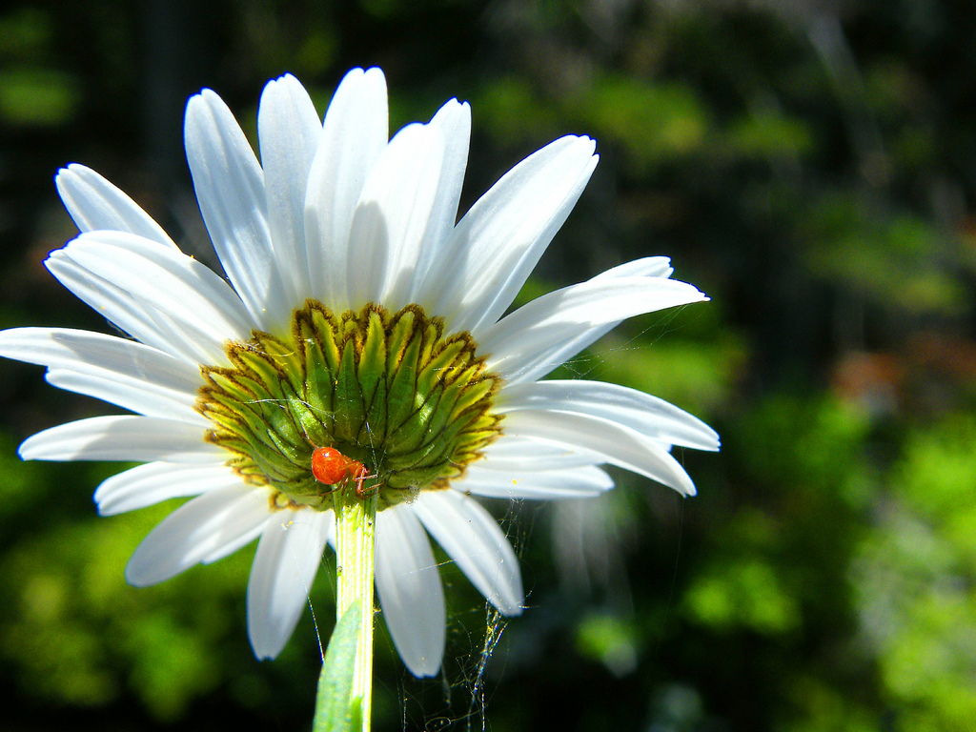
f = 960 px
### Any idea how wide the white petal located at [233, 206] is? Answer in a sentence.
A grasp on the white petal located at [233, 206] requires a jaw opening of about 0.004 metres.

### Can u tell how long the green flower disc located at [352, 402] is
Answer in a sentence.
The length of the green flower disc located at [352, 402] is about 0.020 metres.

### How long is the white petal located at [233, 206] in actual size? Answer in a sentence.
The estimated length of the white petal located at [233, 206] is 0.016 metres.

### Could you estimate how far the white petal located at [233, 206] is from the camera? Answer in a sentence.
From where the picture was taken, the white petal located at [233, 206] is about 0.062 metres away.

